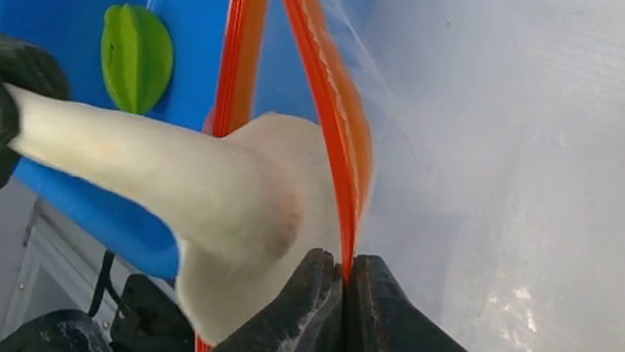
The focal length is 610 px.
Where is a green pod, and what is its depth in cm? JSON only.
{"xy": [135, 38], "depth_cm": 49.7}
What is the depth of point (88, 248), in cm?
59.2
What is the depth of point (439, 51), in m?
0.381
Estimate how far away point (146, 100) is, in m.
0.511
